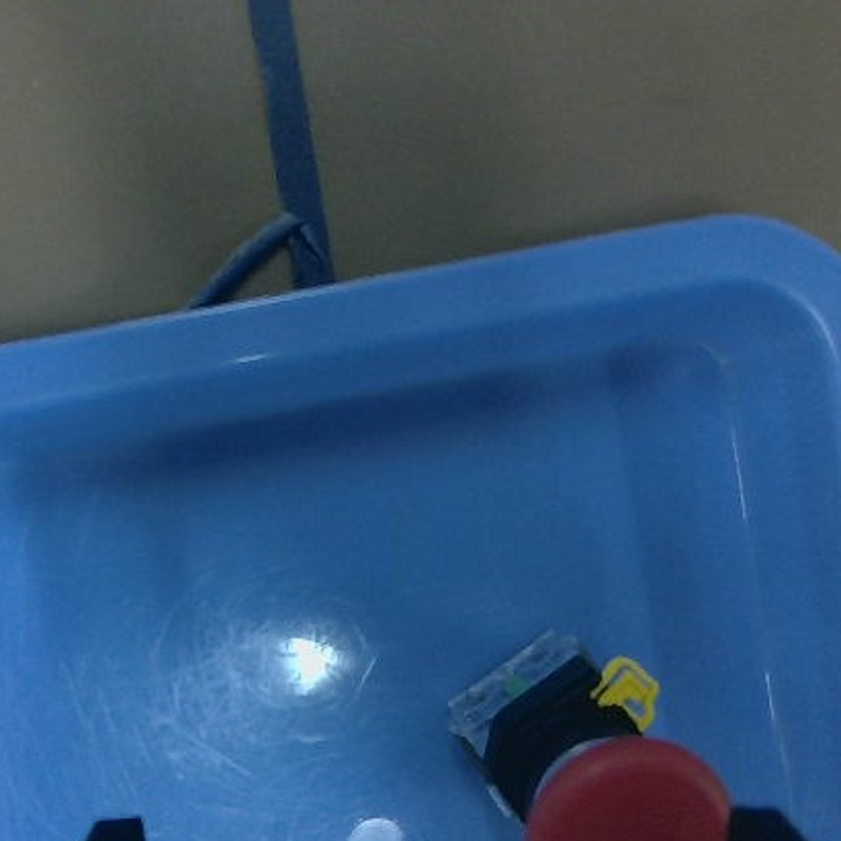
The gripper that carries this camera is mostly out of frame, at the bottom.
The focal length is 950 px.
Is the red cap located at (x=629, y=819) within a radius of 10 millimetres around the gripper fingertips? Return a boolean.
False
